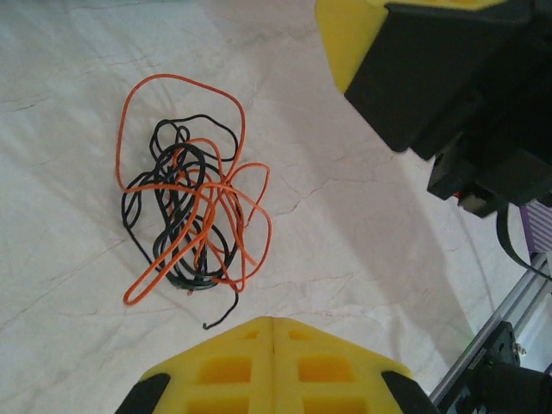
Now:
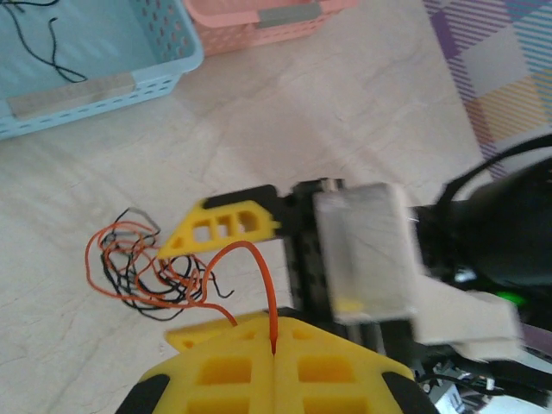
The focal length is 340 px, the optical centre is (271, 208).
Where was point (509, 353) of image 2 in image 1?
moved
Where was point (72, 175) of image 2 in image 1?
[17, 89]
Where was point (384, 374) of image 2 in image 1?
on the gripper
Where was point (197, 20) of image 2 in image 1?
out of view
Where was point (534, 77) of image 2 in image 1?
out of view
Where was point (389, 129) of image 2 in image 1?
hidden
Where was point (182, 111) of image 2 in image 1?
[211, 32]
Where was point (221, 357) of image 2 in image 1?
on the gripper
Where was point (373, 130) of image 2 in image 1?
hidden
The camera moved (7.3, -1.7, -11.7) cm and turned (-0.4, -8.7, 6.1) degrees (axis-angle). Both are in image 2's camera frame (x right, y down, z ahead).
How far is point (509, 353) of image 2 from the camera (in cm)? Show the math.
In image 1: it moved, so can't triangulate
Estimated depth ~ 9.9 cm
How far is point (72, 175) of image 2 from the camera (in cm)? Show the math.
In image 1: (17, 89)
Lens distortion: small
With the camera's turn undone = (17, 89) rotated by (0.4, 8.7, -6.1) degrees = (79, 120)
Disparity in y = 120 - 175 = -55 px
Pixels from centre = 120 - 208 = -88 px
Depth = (focal length * move down - pixels from centre * move ahead) / disparity = (340 * (-1.7) - (-88) * (-11.7)) / (-55) = (-578 - 1029.6) / (-55) = -1607.6 / (-55) = 29.2 cm
